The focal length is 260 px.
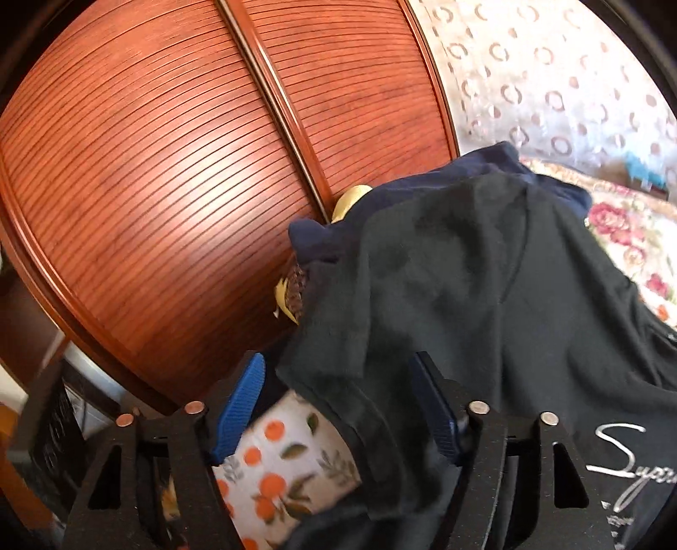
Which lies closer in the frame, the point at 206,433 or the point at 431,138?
the point at 206,433

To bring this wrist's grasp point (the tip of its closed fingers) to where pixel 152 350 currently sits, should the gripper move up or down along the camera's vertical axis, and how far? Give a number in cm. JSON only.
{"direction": "down", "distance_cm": 12.3}

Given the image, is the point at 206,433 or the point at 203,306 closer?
the point at 206,433

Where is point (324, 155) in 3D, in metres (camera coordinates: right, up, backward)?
(-0.038, 0.422, -0.754)

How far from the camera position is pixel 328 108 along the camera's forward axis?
2.278ft

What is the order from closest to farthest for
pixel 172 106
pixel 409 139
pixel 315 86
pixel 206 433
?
1. pixel 206 433
2. pixel 172 106
3. pixel 315 86
4. pixel 409 139

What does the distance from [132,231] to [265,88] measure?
1.556 ft

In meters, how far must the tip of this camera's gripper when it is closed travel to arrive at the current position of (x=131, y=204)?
0.59

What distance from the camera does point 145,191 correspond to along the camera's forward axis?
44.4cm

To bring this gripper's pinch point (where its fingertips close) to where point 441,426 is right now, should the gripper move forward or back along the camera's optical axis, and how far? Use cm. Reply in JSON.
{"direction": "back", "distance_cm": 5.7}

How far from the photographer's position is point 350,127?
76.7 centimetres

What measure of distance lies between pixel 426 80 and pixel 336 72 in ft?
1.68

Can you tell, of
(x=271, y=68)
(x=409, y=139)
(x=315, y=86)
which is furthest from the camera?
(x=409, y=139)

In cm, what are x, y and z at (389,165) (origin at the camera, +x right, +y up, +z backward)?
(20.2, 47.6, -92.1)

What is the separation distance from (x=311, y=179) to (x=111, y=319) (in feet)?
2.13

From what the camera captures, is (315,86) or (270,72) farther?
(315,86)

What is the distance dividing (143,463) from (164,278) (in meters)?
0.61

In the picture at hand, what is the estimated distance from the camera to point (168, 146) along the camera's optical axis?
438mm

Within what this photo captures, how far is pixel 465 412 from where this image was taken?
6.9 cm

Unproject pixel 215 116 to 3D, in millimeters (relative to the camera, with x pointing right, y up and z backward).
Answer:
(-283, 405, -474)

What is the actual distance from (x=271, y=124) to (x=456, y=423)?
70.7 cm

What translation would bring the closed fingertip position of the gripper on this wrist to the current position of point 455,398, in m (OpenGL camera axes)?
(0.038, 0.001, 0.053)

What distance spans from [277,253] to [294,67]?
22.81 inches

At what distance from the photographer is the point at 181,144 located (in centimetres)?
45.5

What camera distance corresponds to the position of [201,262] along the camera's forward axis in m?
0.59

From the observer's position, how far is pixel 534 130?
1.13m

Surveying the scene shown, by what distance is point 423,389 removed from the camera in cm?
9.1
